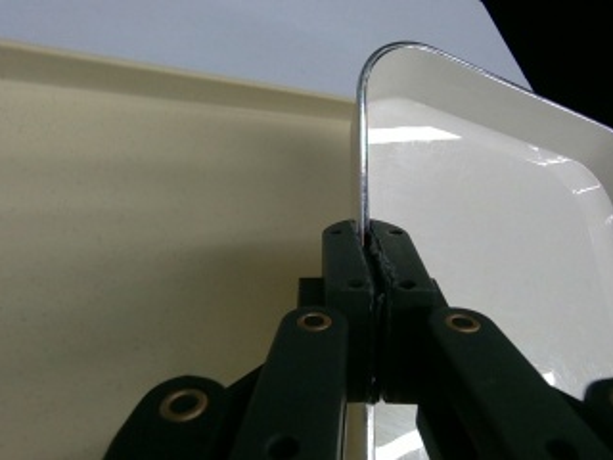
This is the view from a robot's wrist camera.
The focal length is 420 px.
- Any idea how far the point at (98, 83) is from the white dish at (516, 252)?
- The point at (98, 83) and the white dish at (516, 252) sit about 17 centimetres from each other.
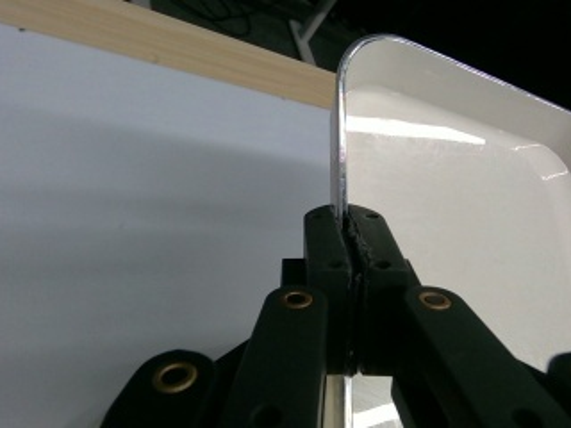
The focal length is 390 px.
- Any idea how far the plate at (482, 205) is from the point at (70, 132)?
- The plate at (482, 205) and the point at (70, 132) sit about 23 centimetres from each other.
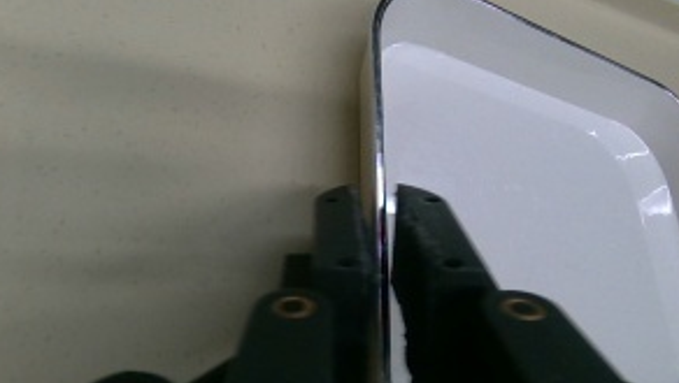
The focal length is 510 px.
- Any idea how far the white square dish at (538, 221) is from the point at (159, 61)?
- The white square dish at (538, 221) and the point at (159, 61) sit about 12 centimetres from each other.
